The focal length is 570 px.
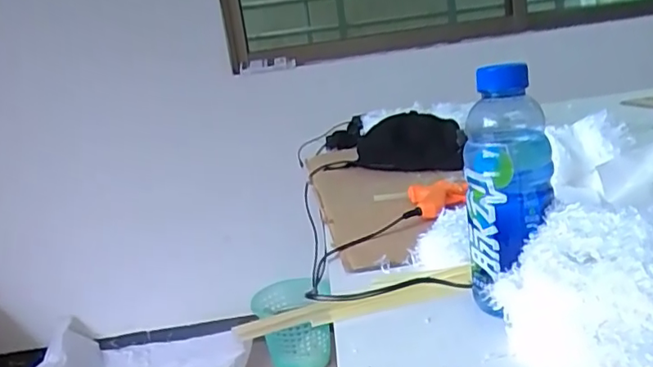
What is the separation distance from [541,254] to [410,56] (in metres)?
2.082

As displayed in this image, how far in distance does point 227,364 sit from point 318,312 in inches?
62.38

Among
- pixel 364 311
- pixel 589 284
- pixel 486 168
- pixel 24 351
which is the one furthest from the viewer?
pixel 24 351

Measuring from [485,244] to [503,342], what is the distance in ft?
0.264

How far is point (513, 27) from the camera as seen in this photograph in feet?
8.158

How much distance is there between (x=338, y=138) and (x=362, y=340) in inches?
46.05

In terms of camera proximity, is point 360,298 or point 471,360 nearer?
point 471,360

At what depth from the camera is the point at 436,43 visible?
2561mm

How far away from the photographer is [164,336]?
2.224 metres

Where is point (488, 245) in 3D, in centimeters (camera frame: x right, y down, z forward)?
(13.6, 5.2, 47.3)

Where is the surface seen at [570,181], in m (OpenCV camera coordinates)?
(0.287, -0.002, 0.664)

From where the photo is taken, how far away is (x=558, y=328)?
39.1 cm

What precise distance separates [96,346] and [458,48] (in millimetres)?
1973

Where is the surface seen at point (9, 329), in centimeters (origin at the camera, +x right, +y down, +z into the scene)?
(-124.3, 57.3, 221.5)

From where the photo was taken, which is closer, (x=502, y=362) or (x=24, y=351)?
(x=502, y=362)

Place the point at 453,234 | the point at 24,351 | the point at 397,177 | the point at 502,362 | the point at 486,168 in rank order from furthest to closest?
the point at 24,351
the point at 397,177
the point at 453,234
the point at 486,168
the point at 502,362

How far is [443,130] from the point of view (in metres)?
1.073

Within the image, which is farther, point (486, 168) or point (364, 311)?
point (364, 311)

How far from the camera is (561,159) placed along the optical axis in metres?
0.644

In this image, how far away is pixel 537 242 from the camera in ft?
1.436

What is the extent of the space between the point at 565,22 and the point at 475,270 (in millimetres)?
2378

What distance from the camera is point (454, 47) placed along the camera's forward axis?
245.2 centimetres

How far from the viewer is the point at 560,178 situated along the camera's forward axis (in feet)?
2.144
